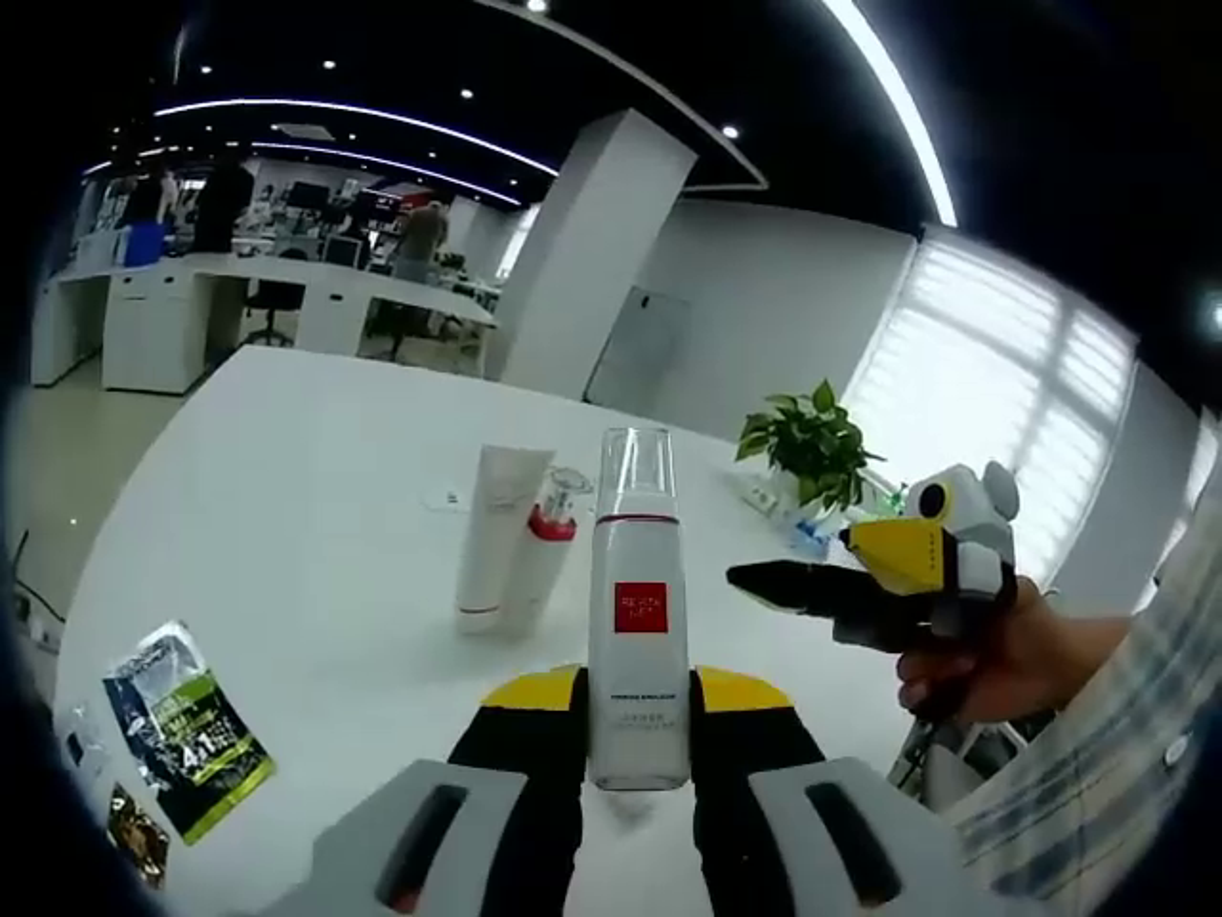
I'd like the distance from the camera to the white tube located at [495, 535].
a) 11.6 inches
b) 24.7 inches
a) 11.6 inches
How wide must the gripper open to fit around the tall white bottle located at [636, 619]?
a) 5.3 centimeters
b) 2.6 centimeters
b) 2.6 centimeters
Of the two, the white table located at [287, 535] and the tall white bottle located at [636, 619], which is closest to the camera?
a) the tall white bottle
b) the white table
a) the tall white bottle
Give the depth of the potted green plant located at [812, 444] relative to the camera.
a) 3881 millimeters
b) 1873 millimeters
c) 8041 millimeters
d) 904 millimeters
d) 904 millimeters
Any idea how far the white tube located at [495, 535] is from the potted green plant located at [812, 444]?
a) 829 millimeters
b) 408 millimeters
a) 829 millimeters
